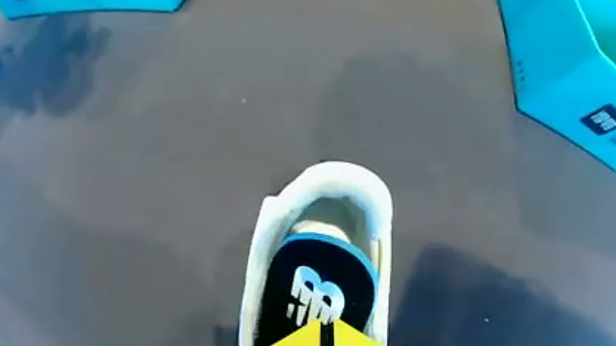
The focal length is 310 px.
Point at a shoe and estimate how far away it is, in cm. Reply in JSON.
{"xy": [322, 238], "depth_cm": 13.4}
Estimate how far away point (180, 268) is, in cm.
21.9
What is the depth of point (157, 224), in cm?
22.1
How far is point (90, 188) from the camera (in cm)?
21.4
